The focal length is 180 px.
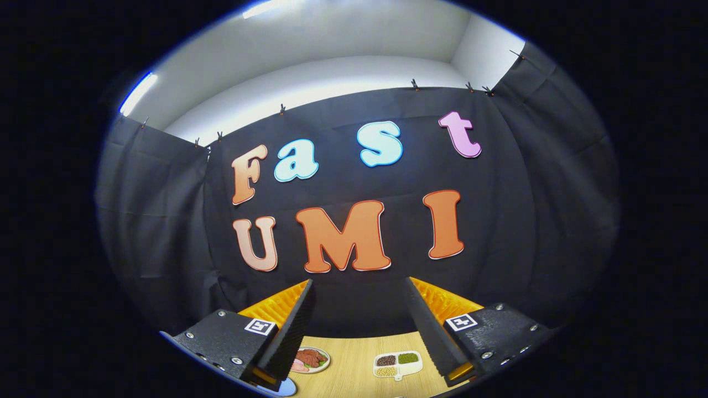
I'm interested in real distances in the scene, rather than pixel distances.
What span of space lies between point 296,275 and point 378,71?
145.2cm

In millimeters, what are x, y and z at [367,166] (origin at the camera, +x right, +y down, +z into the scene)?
(33, -183, 702)

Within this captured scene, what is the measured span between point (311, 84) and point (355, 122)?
1.983 ft

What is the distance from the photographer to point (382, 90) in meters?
0.770

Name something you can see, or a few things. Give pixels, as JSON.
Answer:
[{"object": "wooden desk", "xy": [354, 364]}]

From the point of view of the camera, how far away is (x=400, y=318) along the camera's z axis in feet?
1.993

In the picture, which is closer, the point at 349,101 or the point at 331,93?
the point at 349,101

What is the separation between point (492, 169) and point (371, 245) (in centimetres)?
63.9

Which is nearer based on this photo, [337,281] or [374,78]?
[337,281]

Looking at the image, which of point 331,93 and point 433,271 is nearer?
point 433,271

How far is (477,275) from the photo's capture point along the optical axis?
581 millimetres

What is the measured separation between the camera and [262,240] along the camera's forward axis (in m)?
0.755

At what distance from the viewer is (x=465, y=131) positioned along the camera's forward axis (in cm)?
66.2

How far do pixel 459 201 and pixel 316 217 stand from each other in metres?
0.568

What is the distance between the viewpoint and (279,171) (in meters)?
0.771

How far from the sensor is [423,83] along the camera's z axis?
0.820 metres

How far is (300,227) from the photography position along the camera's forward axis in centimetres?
71.9

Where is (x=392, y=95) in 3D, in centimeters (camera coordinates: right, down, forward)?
(17.4, -65.3, 75.4)
